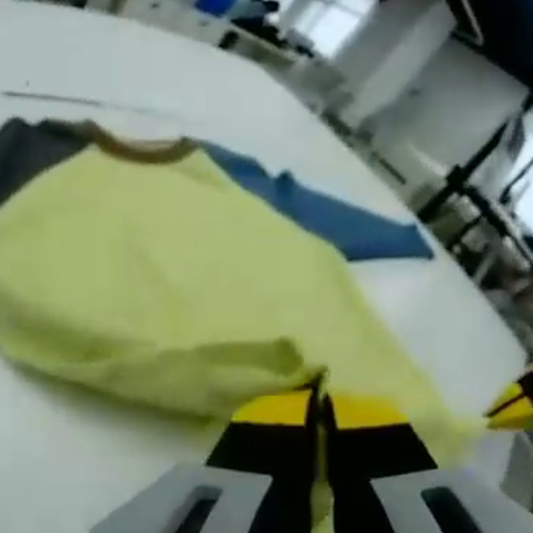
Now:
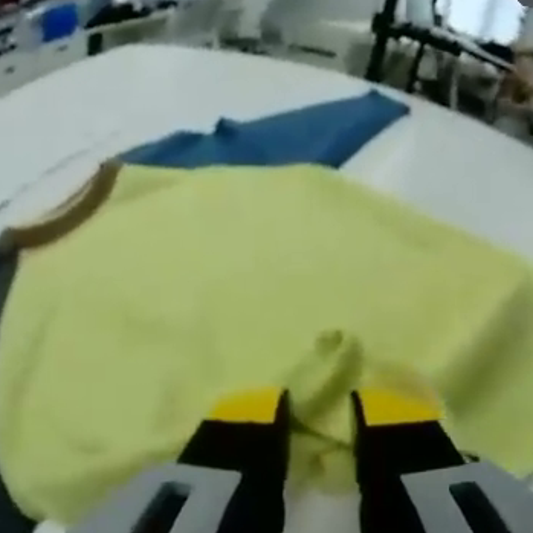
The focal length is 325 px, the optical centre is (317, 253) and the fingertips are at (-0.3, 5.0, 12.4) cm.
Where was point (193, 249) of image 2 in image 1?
[212, 241]
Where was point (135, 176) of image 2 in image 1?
[203, 164]
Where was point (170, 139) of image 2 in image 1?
[242, 158]
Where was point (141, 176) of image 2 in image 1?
[208, 167]
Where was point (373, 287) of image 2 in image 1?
[321, 352]
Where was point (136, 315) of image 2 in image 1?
[144, 249]
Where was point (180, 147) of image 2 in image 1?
[247, 170]
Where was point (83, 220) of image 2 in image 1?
[148, 163]
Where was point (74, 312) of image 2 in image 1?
[101, 213]
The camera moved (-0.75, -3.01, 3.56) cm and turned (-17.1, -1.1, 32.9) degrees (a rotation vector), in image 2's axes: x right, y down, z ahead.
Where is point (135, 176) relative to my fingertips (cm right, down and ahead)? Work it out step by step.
Same point in image 1: (203, 164)
Lens distortion: too large to triangulate
Depth by eye ~ 23.2 cm
Right of the camera ~ -15.0 cm
Down from the camera ~ -6.3 cm
Offset = (right, down, depth) - fingertips = (-15.0, -6.3, 23.2) - (-0.3, 5.0, 12.4) = (-14.7, -11.3, 10.8) cm
Between the fingers? no
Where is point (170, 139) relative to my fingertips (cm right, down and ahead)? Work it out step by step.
Same point in image 1: (242, 158)
Lens distortion: too large to triangulate
Depth by eye ~ 28.1 cm
Right of the camera ~ -14.4 cm
Down from the camera ~ -11.1 cm
Offset = (right, down, depth) - fingertips = (-14.4, -11.1, 28.1) - (-0.3, 5.0, 12.4) = (-14.1, -16.1, 15.7) cm
Between the fingers? no
